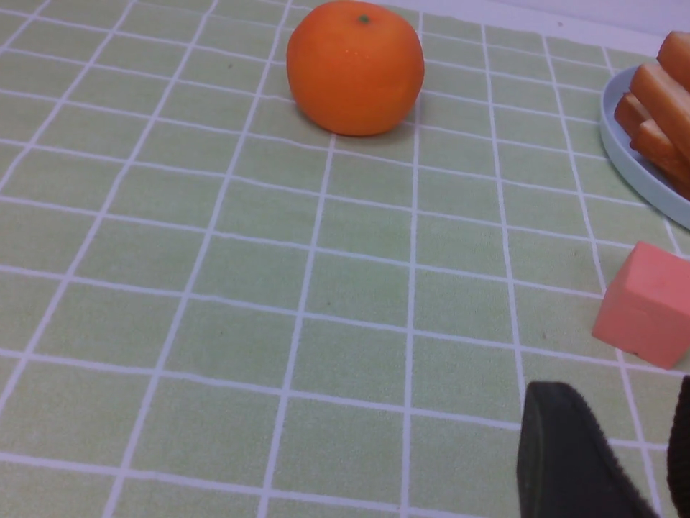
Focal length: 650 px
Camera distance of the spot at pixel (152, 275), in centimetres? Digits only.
28.2
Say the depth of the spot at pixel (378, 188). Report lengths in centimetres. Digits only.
34.3
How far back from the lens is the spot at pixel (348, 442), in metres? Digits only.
0.239
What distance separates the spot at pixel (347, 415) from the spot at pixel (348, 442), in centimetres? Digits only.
1.1
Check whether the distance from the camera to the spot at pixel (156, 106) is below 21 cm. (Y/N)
N
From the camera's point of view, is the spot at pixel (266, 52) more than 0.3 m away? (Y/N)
Y
